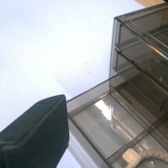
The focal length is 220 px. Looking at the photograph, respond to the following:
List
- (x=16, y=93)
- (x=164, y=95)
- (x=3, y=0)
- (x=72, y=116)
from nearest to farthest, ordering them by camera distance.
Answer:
(x=164, y=95) < (x=72, y=116) < (x=16, y=93) < (x=3, y=0)

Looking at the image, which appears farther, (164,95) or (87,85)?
(87,85)

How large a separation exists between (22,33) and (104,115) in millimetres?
209

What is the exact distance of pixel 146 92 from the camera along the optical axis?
0.708 ft

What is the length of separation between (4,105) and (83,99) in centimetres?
9.1

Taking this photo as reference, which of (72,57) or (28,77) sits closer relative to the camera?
(28,77)

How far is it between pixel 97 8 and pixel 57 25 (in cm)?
10.0

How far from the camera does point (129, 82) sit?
23.6cm

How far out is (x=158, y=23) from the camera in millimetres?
237

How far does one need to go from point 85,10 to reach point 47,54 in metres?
0.15

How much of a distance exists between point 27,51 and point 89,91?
0.14m

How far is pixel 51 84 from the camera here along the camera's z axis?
0.29 metres

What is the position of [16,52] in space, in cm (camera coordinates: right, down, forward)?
(-9.4, -4.4, 33.9)

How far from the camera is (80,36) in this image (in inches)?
14.66

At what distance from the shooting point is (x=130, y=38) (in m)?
0.20

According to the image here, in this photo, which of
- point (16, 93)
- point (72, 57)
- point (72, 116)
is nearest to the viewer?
point (72, 116)

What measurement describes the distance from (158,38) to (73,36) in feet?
0.53

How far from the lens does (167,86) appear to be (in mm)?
185

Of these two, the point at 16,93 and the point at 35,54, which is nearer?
the point at 16,93

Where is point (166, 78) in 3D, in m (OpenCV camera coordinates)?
(0.073, -0.005, 0.183)

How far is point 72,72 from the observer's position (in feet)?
1.01

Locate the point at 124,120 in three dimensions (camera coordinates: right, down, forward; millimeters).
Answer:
(47, 43, 243)

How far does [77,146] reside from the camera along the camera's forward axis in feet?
0.74
